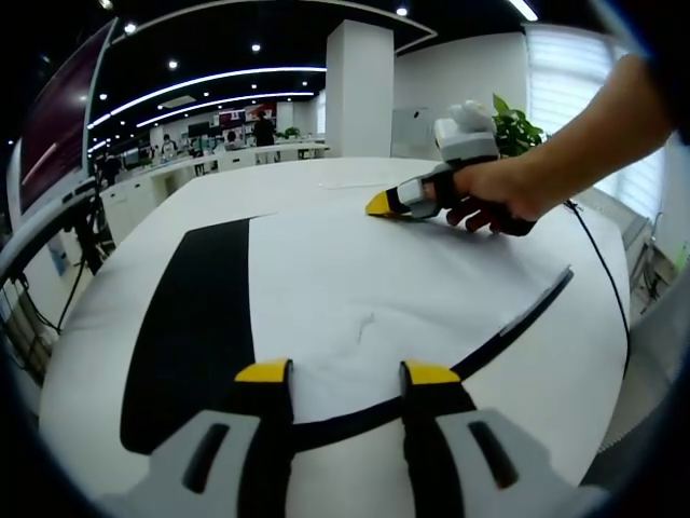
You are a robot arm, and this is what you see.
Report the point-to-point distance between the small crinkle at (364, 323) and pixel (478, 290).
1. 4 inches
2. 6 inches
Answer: 1
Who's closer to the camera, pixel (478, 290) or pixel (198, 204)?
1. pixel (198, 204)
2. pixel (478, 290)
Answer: 2
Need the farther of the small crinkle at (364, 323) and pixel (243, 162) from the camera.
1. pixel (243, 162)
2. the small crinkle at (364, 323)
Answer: 1
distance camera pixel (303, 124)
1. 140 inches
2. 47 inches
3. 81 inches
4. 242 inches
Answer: 4
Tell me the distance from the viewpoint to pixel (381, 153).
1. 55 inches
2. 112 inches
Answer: 2
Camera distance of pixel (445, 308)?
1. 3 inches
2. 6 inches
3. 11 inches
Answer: 2
